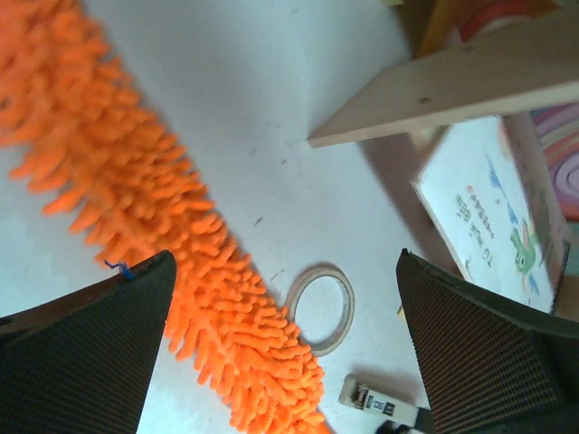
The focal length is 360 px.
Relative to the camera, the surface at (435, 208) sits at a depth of 26.2 cm.
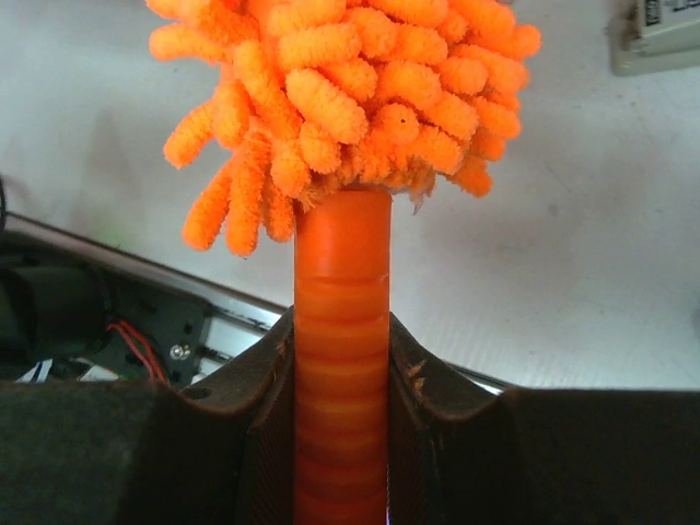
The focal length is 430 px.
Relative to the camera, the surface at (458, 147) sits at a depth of 9.7 cm.
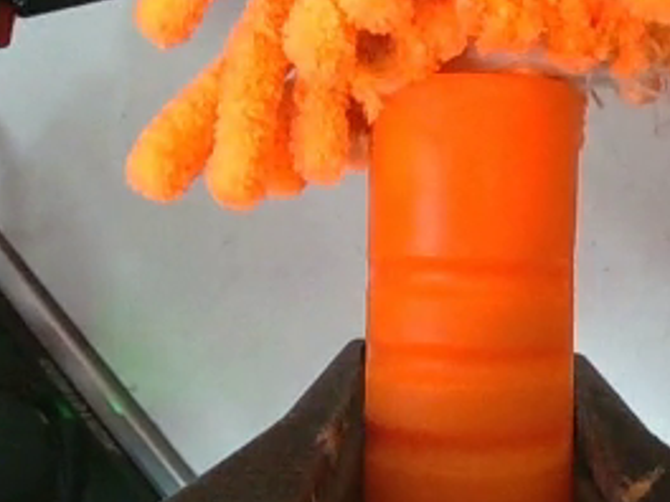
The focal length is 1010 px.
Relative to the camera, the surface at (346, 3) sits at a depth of 10.4 cm.
